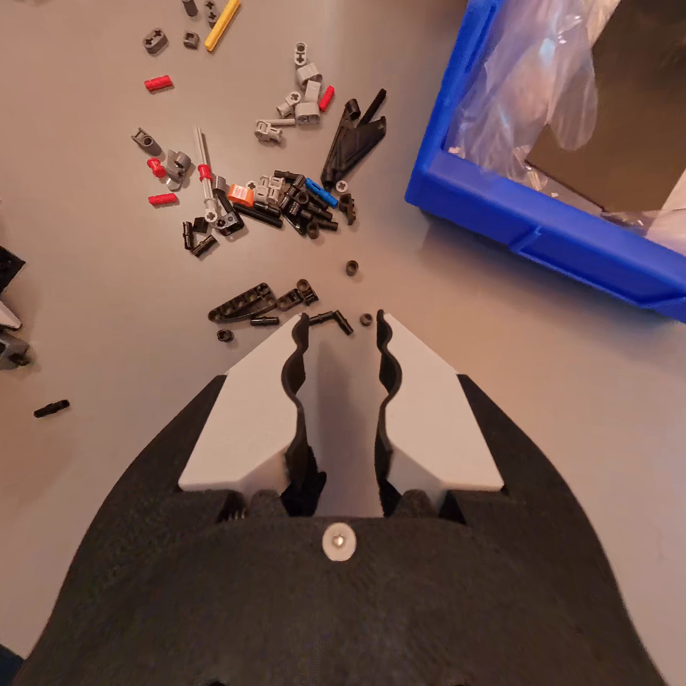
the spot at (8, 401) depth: 6.6 in
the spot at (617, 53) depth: 6.0 in
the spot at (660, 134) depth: 5.9 in
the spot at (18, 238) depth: 6.8 in
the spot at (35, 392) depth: 6.6 in
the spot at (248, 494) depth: 2.5 in
